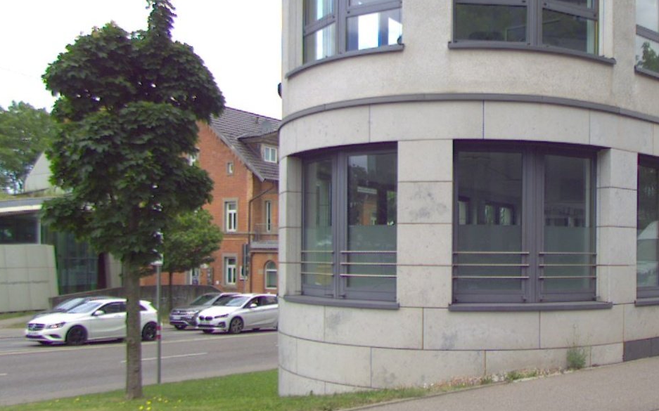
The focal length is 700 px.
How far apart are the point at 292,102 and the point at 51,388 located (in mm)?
8886

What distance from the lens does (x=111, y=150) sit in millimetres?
11660

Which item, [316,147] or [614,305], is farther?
[316,147]

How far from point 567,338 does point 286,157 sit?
184 inches

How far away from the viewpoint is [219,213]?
4528cm

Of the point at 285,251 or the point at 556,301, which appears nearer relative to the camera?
the point at 556,301

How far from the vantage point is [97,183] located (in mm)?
12157

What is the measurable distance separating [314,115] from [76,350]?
47.6 ft

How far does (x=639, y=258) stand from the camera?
9.45 meters

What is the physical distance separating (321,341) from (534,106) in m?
4.05

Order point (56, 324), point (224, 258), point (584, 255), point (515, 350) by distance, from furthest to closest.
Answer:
point (224, 258) → point (56, 324) → point (584, 255) → point (515, 350)

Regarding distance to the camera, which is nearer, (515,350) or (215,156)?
(515,350)

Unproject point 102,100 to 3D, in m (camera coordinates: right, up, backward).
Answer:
(-3.66, 1.64, -12.35)

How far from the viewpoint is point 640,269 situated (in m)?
9.35

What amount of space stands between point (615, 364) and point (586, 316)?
692mm

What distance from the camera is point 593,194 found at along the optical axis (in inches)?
351

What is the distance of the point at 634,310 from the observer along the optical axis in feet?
29.1

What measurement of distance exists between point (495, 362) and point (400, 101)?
333 centimetres

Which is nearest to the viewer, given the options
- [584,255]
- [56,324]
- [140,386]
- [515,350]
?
[515,350]

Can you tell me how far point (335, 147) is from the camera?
31.5 feet

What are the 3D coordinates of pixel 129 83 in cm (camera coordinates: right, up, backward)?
(-325, 192, -1242)

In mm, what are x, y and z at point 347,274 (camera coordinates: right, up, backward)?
(262, -884, -9338)

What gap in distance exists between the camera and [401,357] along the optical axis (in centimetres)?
854
